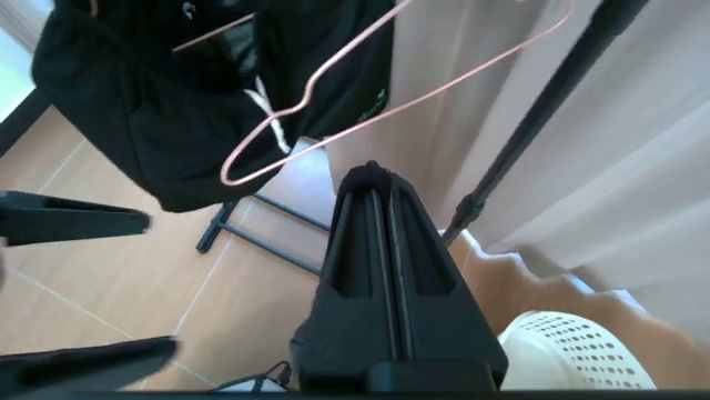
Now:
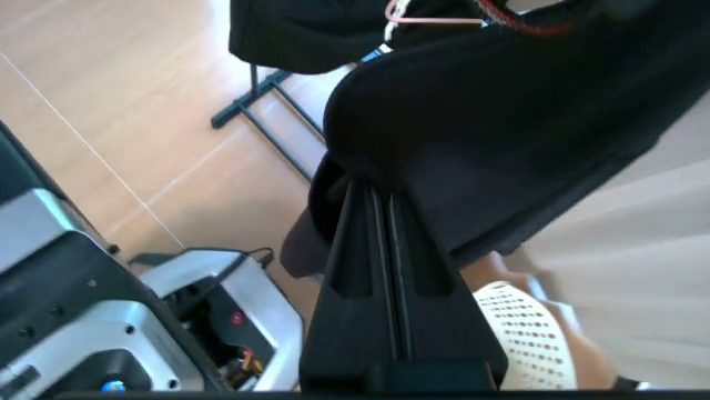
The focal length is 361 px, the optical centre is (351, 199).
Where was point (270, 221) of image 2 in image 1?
[283, 324]
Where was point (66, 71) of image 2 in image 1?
[58, 255]
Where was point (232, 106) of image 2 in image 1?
[211, 226]
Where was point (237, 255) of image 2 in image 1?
[257, 379]
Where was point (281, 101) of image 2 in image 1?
[255, 202]
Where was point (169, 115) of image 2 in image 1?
[158, 257]
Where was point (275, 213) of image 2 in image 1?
[285, 314]
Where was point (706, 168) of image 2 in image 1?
[669, 137]
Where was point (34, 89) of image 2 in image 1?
[35, 283]
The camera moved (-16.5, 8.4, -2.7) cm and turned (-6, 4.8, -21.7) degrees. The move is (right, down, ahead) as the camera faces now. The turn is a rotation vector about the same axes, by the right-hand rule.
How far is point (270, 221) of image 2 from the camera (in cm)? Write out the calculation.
Same point in image 1: (283, 324)
Lens distortion: small
Corrected for the turn = (283, 324) rotated by (6, -4.8, 21.7) degrees = (219, 247)
Shift in x = 219 - 270 = -51 px
Pixels from centre = 219 - 351 = -132 px
Depth = (focal length × move right - pixels from centre × move ahead) / shift = (361 × (-16.5) - (-132) × (-2.7)) / (-51) = (-5956.5 - 356.4) / (-51) = -6312.9 / (-51) = 123.8 cm
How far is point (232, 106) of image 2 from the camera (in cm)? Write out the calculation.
Same point in image 1: (211, 226)
Lens distortion: small
Corrected for the turn = (211, 226) rotated by (6, -4.8, 21.7) degrees = (182, 128)
Shift in x = 182 - 232 = -50 px
Pixels from centre = 182 - 351 = -169 px
Depth = (focal length × move right - pixels from centre × move ahead) / shift = (361 × (-16.5) - (-169) × (-2.7)) / (-50) = (-5956.5 - 456.3) / (-50) = -6412.8 / (-50) = 128.3 cm
